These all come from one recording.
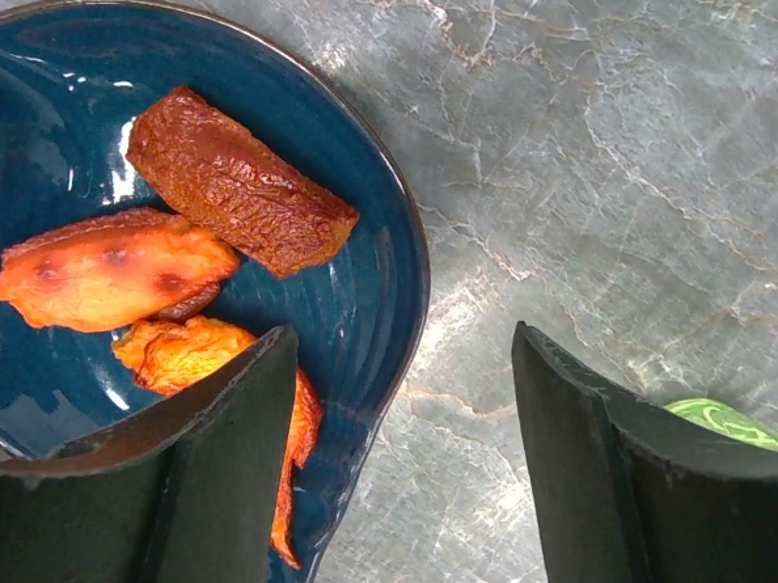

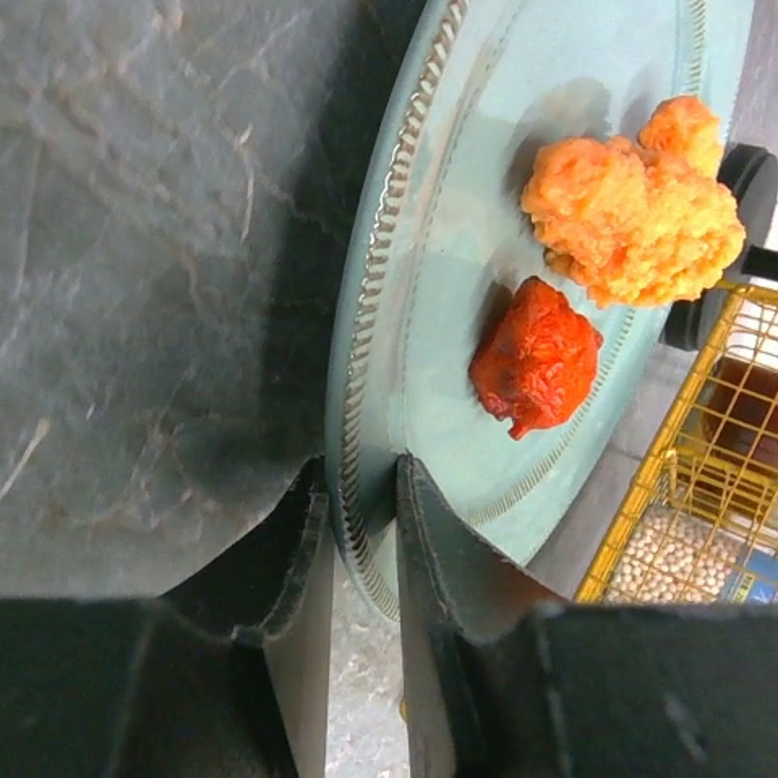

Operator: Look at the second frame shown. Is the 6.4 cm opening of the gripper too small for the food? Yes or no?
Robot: No.
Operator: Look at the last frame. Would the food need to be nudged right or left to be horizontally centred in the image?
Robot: Left.
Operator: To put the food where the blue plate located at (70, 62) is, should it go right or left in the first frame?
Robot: Left.
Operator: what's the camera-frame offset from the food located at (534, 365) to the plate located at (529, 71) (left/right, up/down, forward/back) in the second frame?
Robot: Left: 0.3 cm, up: 6.5 cm and back: 0.8 cm.
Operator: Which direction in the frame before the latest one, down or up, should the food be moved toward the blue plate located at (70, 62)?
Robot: Up.
